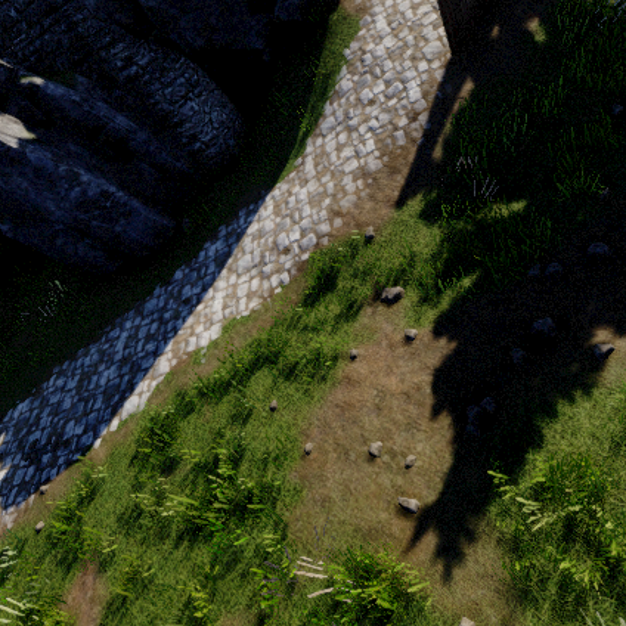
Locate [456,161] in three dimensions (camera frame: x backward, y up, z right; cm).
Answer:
(-918, 298, 279)

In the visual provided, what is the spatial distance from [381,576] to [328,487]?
149cm

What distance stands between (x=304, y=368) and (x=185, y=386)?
8.79ft

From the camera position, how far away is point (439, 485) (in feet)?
20.8

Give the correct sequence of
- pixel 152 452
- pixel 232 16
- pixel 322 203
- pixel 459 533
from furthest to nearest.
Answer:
pixel 232 16 > pixel 322 203 > pixel 152 452 > pixel 459 533

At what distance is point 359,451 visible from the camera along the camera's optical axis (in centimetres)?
713

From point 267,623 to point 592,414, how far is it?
4754 millimetres

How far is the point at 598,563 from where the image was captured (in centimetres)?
506

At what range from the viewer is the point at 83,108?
11339 mm

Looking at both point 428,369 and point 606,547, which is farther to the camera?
point 428,369

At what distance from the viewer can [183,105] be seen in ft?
42.0

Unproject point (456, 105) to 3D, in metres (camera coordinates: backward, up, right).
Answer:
(-9.51, 4.27, 2.93)

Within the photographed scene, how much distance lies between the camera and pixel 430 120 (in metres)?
9.63

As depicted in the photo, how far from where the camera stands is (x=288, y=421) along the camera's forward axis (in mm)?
7946

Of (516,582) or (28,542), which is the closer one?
(516,582)

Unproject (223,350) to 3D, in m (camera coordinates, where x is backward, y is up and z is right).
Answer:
(-9.56, -0.73, -1.83)

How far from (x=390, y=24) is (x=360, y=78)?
1.62 metres

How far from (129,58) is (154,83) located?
0.86 m

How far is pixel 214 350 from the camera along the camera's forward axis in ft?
31.8

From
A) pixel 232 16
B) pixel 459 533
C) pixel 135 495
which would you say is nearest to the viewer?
pixel 459 533

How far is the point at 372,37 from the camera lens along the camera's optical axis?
11310 mm

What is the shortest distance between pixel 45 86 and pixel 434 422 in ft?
37.9
